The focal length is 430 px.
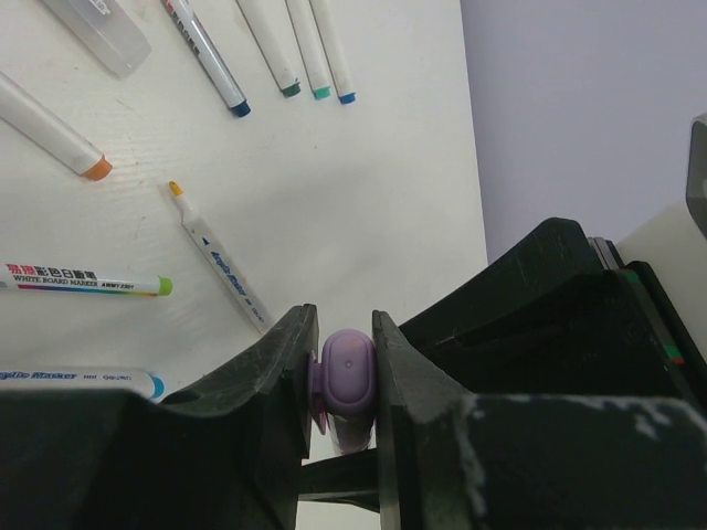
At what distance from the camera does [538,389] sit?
0.455 feet

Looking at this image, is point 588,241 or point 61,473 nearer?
point 61,473

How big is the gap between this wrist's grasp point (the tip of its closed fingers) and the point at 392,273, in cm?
27.0

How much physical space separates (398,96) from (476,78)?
0.292 metres

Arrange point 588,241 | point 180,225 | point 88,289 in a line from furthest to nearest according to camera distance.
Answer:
point 180,225 > point 88,289 > point 588,241

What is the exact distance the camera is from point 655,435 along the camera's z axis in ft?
0.104

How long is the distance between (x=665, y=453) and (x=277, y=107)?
0.289m

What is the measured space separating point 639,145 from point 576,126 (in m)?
0.084

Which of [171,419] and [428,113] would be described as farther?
[428,113]

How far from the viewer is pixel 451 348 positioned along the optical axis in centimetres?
14.2

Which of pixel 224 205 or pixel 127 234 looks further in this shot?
pixel 224 205

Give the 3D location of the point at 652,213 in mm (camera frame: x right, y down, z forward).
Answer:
(406, -77, 591)

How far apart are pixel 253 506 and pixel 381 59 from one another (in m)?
0.408

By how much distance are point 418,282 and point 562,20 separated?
426mm

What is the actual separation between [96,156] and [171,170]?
0.044 meters

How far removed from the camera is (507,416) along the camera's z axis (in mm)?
33

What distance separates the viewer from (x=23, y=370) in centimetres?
16.0

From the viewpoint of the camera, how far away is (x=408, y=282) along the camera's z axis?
0.445 metres

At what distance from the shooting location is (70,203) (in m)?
0.177

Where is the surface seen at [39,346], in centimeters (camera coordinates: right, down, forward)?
(-12.5, 3.0, 16.7)

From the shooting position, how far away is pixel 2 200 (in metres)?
0.158

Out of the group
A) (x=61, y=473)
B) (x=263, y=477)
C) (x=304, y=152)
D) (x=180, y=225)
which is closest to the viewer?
(x=61, y=473)

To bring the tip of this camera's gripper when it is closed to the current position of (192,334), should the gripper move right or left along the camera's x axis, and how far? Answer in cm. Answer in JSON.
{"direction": "left", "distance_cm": 8.2}

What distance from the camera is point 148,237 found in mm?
206

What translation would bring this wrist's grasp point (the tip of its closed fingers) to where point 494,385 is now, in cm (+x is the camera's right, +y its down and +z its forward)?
(5.3, 2.6, 0.4)

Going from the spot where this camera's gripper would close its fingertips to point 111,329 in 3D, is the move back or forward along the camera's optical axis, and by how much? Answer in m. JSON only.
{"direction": "forward", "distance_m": 0.041}

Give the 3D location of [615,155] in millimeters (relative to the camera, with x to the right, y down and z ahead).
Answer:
(357, -158, 593)
